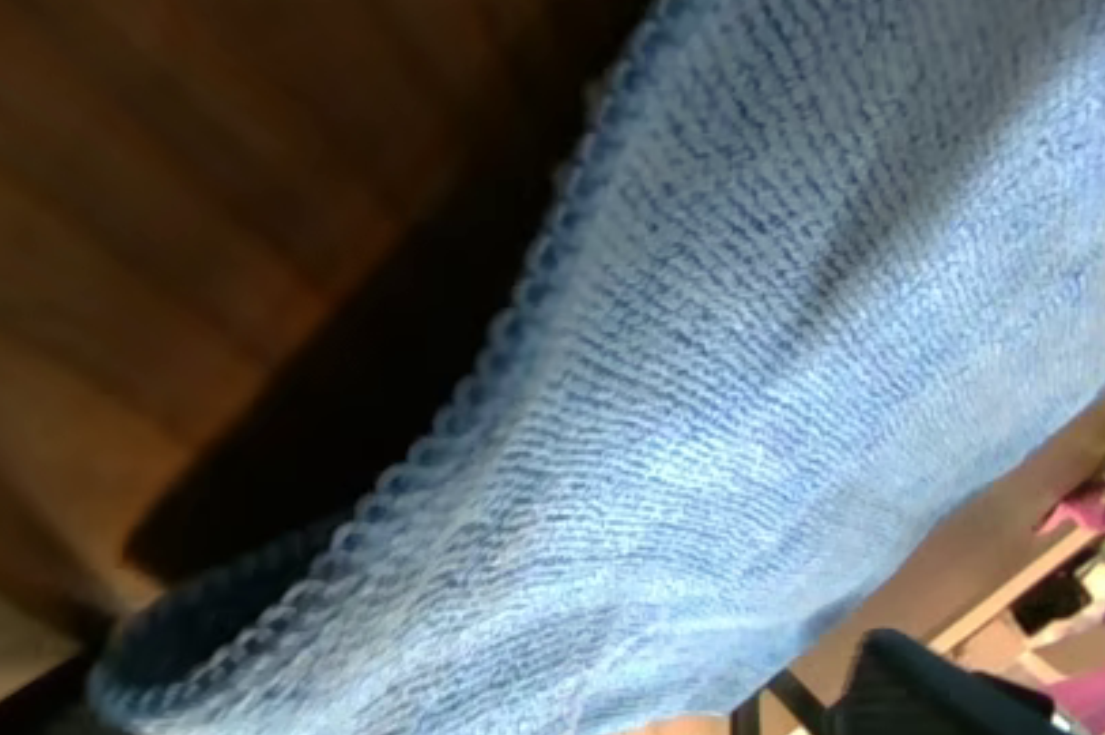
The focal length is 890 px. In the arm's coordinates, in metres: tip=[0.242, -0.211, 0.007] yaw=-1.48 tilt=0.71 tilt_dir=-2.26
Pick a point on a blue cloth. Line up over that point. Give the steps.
Blue cloth: at (956, 161)
Where the gripper would land: (434, 616)
Offset right in the image ≈ 0.080 m
Offset up in the image ≈ 0.023 m
Image right, in the arm's axes = (cos(yaw), sin(yaw)) = (cos(-1.48), sin(-1.48)) = (0.091, -0.996)
Image up, in the arm's axes = (-sin(yaw), cos(yaw)) = (0.996, 0.091)
Move = offset right * image right + offset up * image up = 0.080 * (0.091, -0.996) + 0.023 * (0.996, 0.091) = (0.030, -0.078) m
Goal = tip + move = (0.242, -0.211) + (0.030, -0.078) = (0.272, -0.289) m
Distance to move = sqrt(0.030^2 + (-0.078)^2) = 0.084 m
Already lined up (within 0.02 m)? 0.084 >= 0.02, so no
